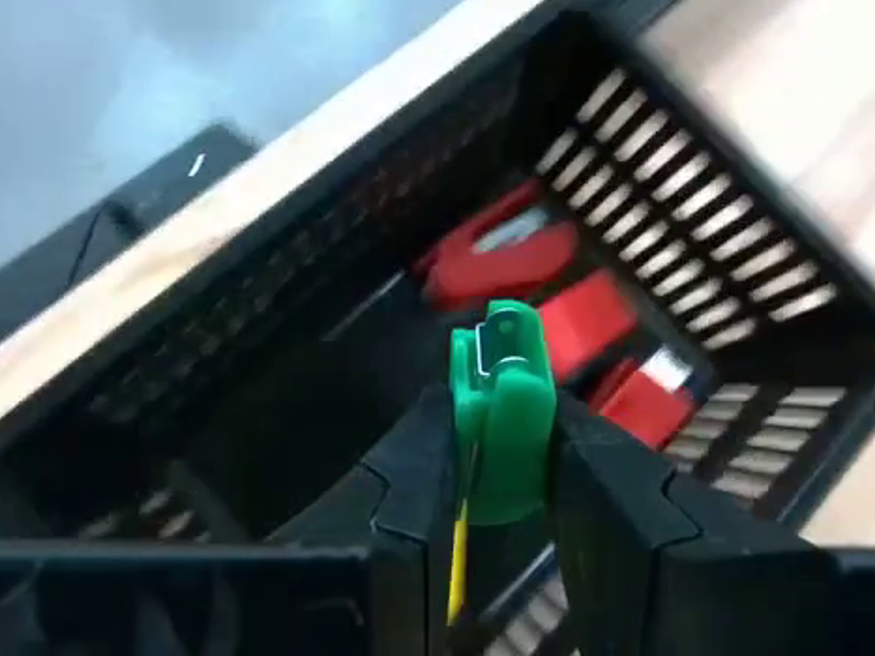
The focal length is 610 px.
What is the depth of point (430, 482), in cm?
7.0
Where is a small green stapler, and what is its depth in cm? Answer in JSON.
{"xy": [499, 398], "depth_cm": 8.5}
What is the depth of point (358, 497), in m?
0.067
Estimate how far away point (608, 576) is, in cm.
6.9
